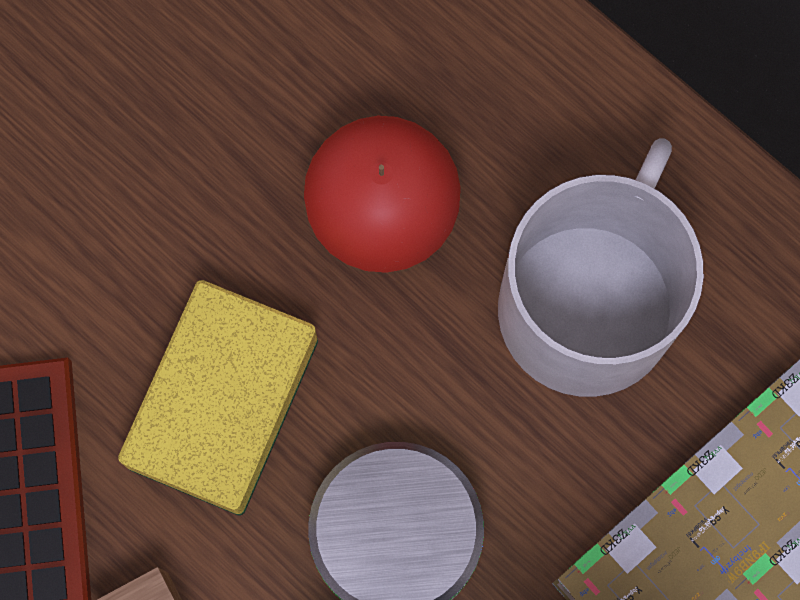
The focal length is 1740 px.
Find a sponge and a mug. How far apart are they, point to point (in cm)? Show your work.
Sponge: at (219, 397), depth ≈ 85.2 cm
Mug: at (600, 281), depth ≈ 89.5 cm
Gap in the image plane ≈ 20.0 cm
Depth gap = 89.5 - 85.2 = 4.3 cm
Straight-line distance = sqrt(gap in the image plane^2 + depth gap^2) = sqrt(20.0^2 + 4.3^2) = 20.5 cm
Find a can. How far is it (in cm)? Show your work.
Pixel: (396, 525)
Edges: (309, 521), (483, 521)
Size in the image = 483 - 309 = 174 px
Real size ≈ 8.4 cm
Depth = focal length * real size / size in the image = 1740 * 8.4 / 174 = 84.0 cm
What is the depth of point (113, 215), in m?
0.907
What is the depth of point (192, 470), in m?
0.844
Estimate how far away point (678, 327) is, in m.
0.803
